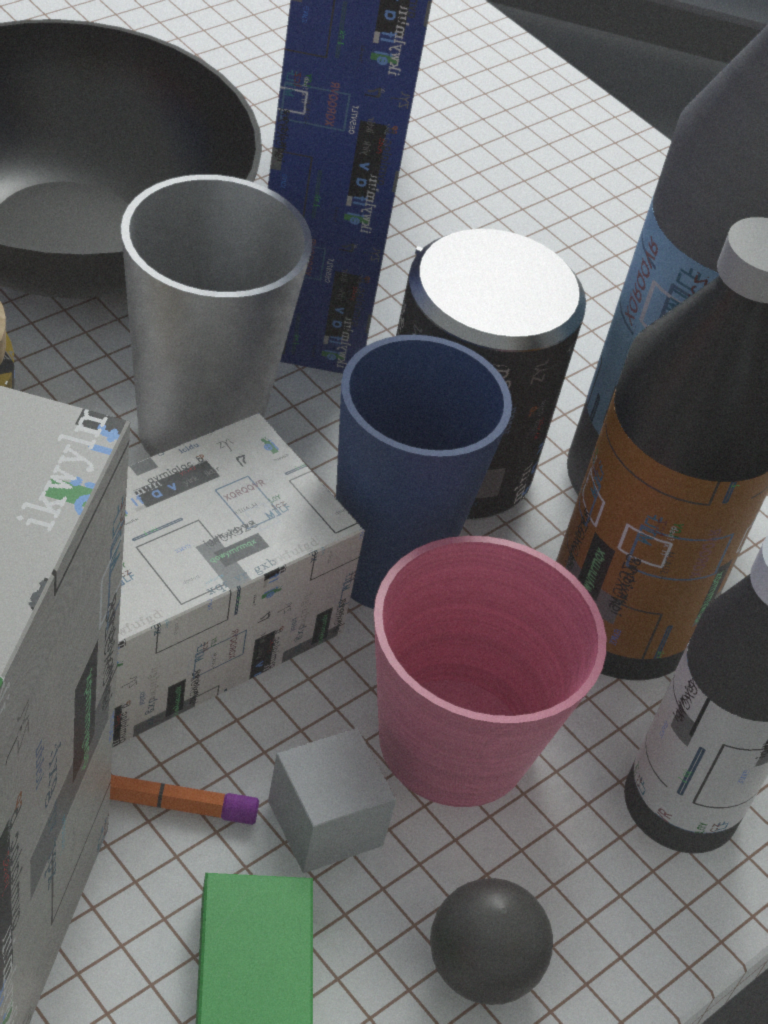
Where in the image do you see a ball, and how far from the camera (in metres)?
[491,941], 0.571 metres

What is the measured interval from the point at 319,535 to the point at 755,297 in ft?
0.606

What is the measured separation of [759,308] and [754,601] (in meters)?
0.101

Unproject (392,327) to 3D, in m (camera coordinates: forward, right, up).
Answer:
(0.831, 0.004, 0.090)

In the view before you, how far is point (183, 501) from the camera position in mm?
647

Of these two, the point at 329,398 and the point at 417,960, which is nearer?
the point at 417,960

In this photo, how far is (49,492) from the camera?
0.443 m

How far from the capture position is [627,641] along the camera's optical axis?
2.255 feet

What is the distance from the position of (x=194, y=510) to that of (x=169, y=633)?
0.054 m

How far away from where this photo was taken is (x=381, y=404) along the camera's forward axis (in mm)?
686

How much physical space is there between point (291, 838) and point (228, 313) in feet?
0.667

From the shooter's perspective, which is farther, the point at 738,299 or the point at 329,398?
the point at 329,398

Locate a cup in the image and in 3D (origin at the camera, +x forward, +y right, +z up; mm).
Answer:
(421,413), at (694, 15, 40)

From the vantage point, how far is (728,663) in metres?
0.579

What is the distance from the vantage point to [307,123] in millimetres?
702

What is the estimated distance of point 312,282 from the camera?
30.08 inches

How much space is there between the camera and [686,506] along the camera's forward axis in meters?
0.627

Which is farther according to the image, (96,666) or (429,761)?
(429,761)

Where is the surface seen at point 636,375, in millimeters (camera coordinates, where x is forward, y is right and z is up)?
(614, 91, 49)
